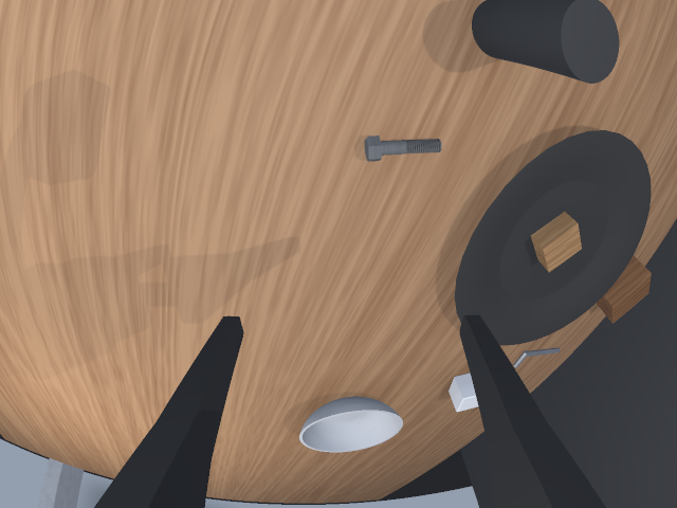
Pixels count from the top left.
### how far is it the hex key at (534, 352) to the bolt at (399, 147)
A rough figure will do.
About 12 inches.

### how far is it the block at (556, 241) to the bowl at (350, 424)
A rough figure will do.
About 11 inches.

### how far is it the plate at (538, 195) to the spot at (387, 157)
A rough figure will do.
About 4 inches.

